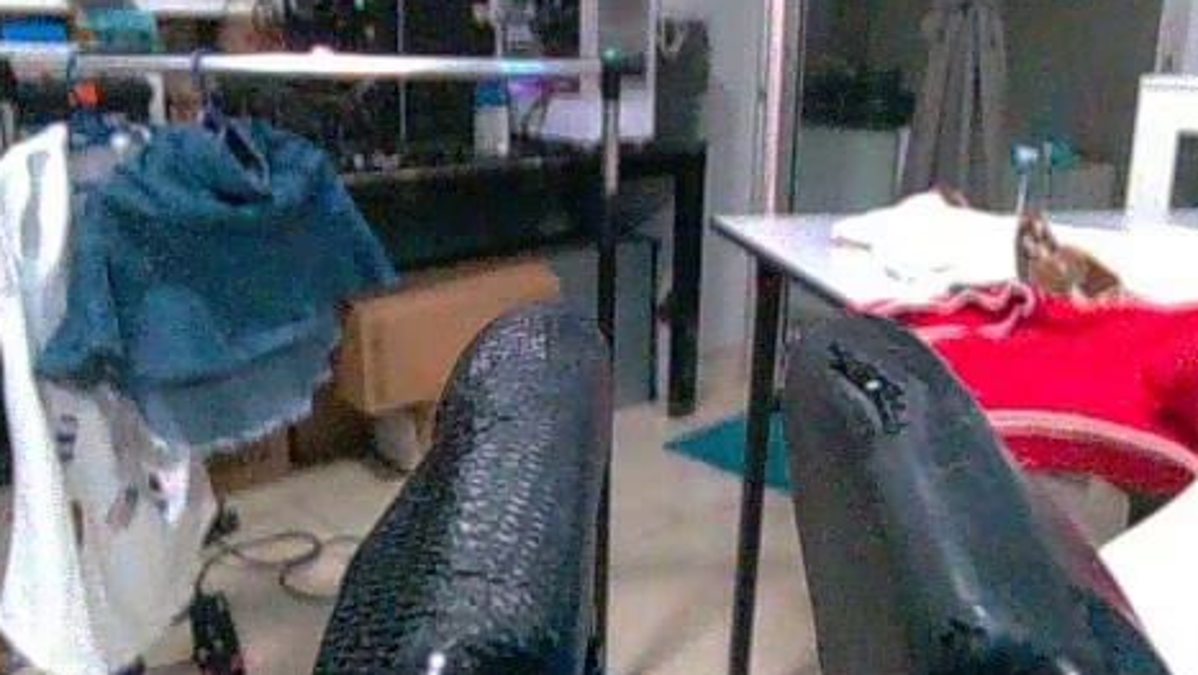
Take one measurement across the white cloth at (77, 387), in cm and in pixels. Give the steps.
Physical size ≈ 60.0 cm
Edge pixels: (37, 138), (122, 667)
Size in the image = √((122 - 37)² + (667 - 138)²) = 536 px
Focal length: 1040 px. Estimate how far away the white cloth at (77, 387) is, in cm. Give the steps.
Distance = focal length × physical size / size in the image = 1040 × 60.0 / 536 = 116.4 cm
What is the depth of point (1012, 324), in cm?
77.9
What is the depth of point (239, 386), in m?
1.184
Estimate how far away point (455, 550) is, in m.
0.063
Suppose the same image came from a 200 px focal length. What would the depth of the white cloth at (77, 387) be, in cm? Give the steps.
Distance = focal length × physical size / size in the image = 200 × 60.0 / 536 = 22.4 cm
